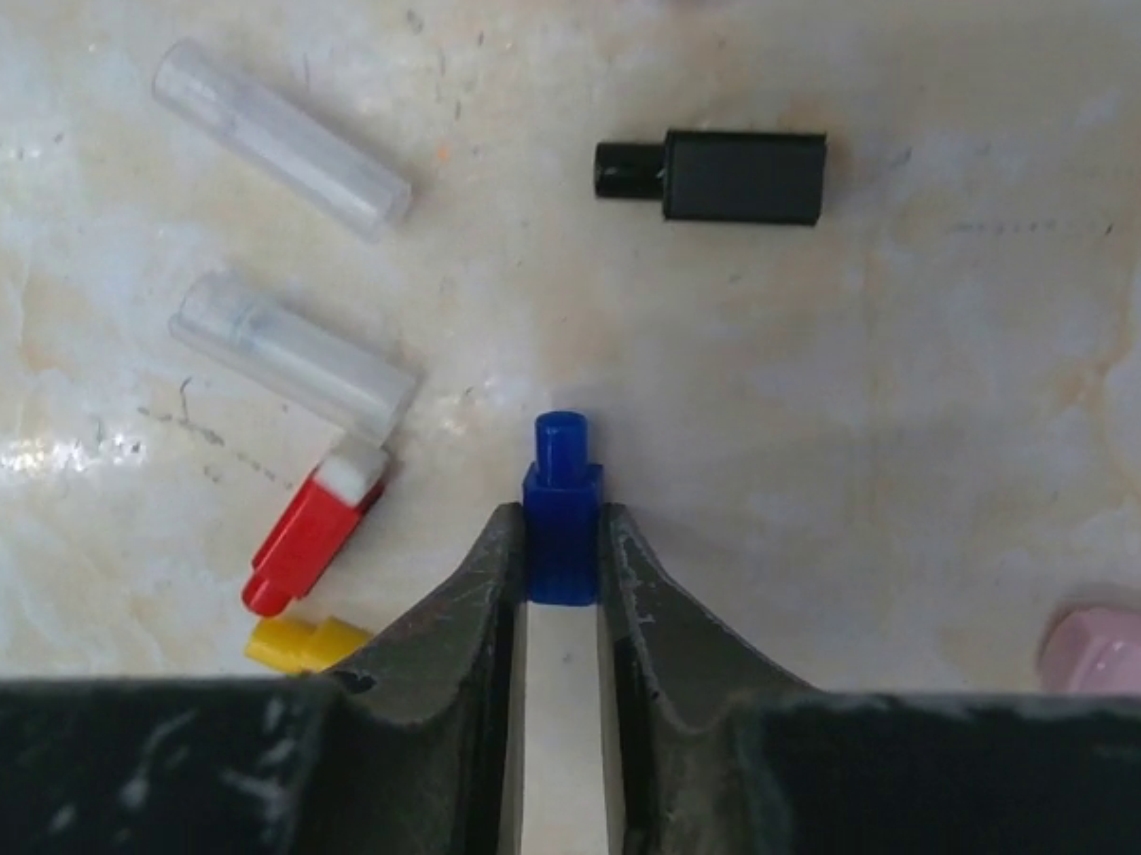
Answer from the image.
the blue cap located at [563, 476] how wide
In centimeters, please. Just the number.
1.3
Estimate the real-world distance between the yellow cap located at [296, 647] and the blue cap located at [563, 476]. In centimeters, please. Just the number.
6.6
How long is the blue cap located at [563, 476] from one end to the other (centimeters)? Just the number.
3.4
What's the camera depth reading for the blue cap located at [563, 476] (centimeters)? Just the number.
14.0
